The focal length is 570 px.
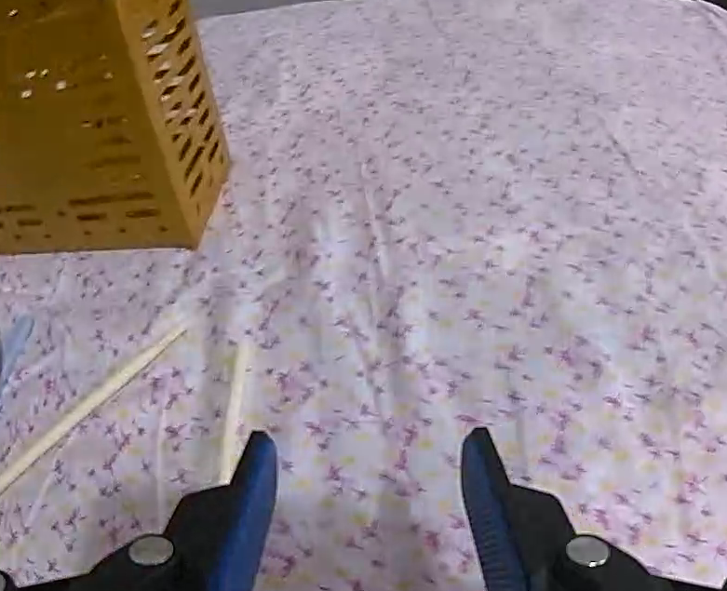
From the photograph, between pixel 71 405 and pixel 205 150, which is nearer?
pixel 71 405

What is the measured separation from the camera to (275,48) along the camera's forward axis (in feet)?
1.395

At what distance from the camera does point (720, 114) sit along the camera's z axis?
1.027 ft

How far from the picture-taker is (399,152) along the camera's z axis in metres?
0.310

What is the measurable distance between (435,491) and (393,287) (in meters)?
0.093

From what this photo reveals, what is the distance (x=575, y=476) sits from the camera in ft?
0.583

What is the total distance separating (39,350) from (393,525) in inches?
7.13

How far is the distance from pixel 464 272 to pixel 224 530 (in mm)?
178

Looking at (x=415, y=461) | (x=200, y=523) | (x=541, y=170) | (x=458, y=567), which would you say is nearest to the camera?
(x=200, y=523)

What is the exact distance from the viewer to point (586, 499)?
17.1 centimetres

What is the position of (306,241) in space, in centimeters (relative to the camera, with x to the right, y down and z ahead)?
(-2.7, -2.5, 26.9)

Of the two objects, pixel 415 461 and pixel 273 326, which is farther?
pixel 273 326

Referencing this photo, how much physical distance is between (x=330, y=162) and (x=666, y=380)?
20.5cm

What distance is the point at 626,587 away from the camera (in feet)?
0.223

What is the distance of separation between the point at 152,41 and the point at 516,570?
234 mm

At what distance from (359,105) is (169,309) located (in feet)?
0.597

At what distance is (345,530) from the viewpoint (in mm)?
176

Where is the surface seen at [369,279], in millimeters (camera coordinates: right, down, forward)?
(2, -7, 248)

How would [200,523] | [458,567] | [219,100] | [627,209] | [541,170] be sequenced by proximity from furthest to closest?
[219,100] > [541,170] > [627,209] > [458,567] > [200,523]

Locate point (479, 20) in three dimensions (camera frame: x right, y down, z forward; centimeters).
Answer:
(9.6, -22.8, 42.9)

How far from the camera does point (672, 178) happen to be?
27.4cm

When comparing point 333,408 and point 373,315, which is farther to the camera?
point 373,315

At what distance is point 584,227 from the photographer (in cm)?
25.5
